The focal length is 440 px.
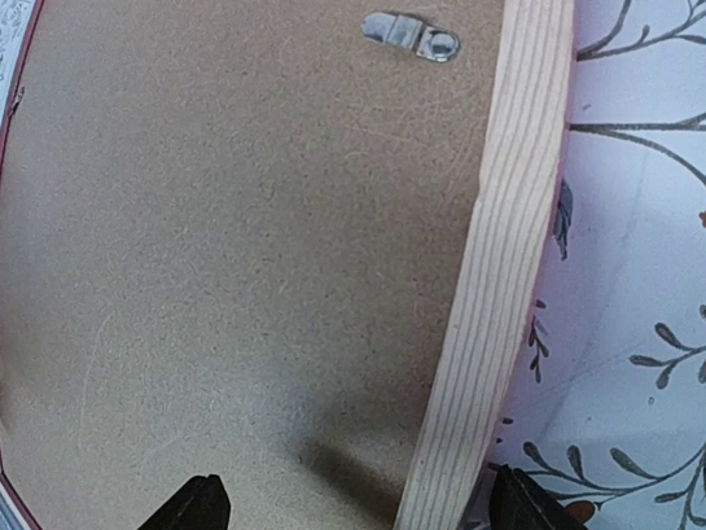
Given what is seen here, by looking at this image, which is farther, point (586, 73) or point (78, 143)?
point (78, 143)

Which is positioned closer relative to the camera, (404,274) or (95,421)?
(404,274)

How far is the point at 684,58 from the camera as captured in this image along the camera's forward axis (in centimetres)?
7.4

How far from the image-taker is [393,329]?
0.336 ft

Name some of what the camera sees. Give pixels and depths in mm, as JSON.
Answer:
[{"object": "rail", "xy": [504, 250], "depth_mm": 89}]

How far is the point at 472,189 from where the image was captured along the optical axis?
94 millimetres

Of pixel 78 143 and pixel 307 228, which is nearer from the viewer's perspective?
pixel 307 228

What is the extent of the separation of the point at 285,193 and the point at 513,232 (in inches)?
2.35

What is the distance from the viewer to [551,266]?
91mm

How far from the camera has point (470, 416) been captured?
9.0 cm

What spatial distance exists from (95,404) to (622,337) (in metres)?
0.19

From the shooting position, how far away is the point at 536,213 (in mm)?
85

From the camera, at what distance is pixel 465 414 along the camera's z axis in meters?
0.09

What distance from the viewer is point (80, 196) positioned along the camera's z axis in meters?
0.17

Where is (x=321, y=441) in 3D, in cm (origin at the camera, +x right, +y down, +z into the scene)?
(-0.8, 4.7, 11.1)

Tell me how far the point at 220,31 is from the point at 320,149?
0.06 m

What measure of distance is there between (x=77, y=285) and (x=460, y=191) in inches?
6.42

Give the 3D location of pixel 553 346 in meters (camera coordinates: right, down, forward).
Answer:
(0.045, 0.018, 0.090)
